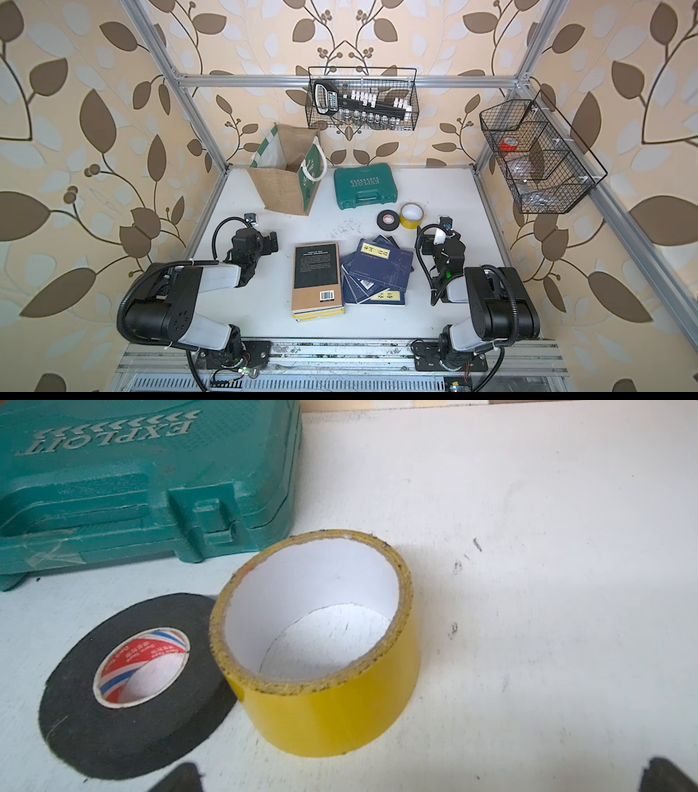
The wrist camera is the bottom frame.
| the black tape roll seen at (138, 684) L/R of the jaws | left |
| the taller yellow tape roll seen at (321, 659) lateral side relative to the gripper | left |
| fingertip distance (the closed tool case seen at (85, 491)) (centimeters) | 30.3 |
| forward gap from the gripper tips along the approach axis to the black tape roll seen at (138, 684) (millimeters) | 96 |
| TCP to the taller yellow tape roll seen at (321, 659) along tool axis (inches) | 4.6 |
